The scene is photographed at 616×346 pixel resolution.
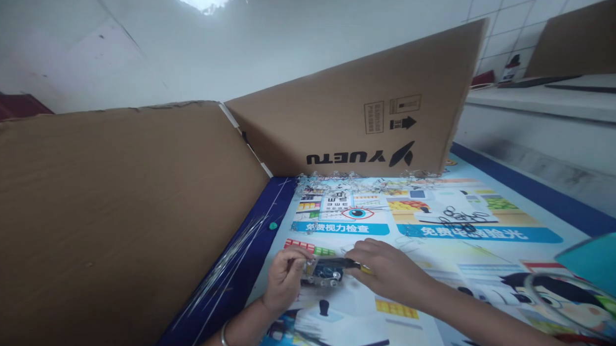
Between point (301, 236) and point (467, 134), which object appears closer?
point (301, 236)

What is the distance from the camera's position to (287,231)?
1.433 feet

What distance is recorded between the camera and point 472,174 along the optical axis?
0.508m

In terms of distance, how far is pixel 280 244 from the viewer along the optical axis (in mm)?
404

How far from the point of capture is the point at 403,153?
49.8 centimetres

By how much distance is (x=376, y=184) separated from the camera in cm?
51.2

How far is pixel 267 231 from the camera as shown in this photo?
461mm

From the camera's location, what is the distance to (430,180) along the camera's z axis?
0.500m

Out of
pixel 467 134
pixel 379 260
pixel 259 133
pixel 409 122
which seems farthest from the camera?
pixel 467 134

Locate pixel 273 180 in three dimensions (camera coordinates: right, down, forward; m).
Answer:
(-0.171, 0.051, 0.745)

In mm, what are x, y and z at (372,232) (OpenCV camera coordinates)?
(154, 192, 388)

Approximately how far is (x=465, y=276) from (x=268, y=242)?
1.336 ft

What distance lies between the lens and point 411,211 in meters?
0.420

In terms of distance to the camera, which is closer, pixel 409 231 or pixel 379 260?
pixel 379 260

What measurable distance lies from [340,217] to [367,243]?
6.93 inches

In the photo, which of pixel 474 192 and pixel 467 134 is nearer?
pixel 474 192

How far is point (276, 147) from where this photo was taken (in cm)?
61.8

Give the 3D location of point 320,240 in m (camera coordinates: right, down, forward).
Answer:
(0.029, 0.224, 0.393)

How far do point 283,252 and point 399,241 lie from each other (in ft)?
0.856

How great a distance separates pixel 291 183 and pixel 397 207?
41.2 cm

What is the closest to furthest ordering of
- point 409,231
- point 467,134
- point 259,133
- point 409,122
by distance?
point 409,231 → point 409,122 → point 259,133 → point 467,134

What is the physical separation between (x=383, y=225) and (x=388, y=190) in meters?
0.158

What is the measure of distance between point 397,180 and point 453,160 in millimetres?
280
